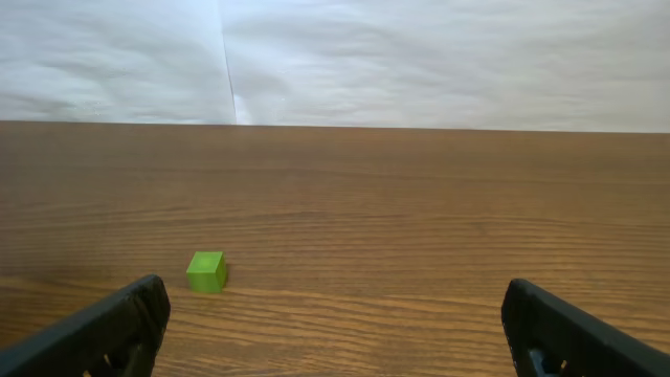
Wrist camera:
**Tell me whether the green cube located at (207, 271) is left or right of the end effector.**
left

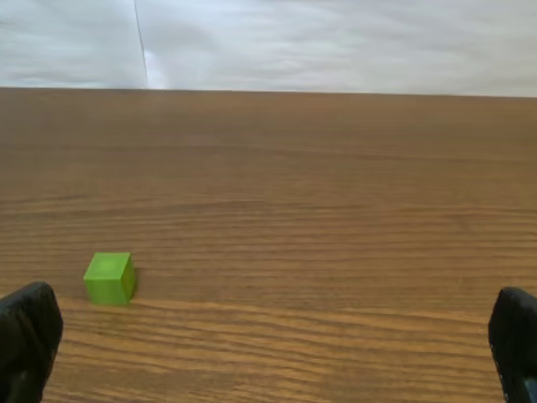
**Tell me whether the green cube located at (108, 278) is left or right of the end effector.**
left

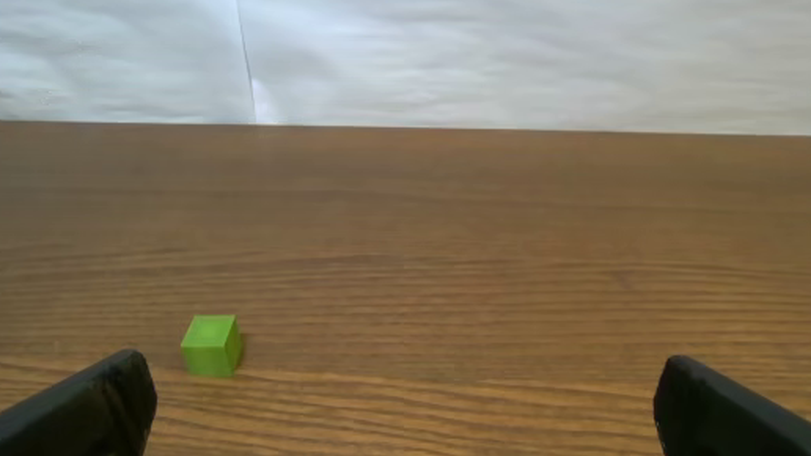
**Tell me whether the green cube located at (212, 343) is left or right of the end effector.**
left

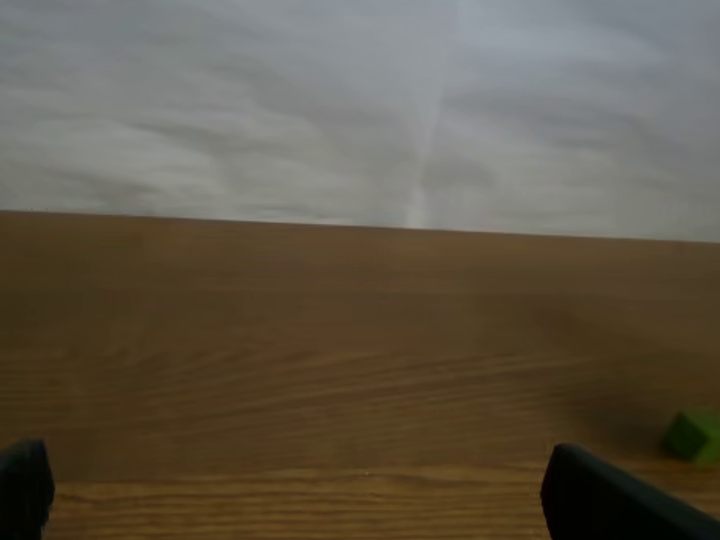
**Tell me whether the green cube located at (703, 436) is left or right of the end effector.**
right

